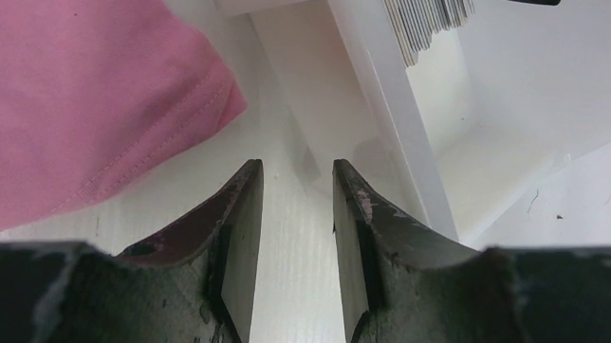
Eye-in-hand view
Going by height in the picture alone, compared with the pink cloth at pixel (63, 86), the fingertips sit lower.
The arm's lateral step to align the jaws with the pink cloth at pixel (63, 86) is 3 inches left.
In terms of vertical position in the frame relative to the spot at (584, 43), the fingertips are further down.
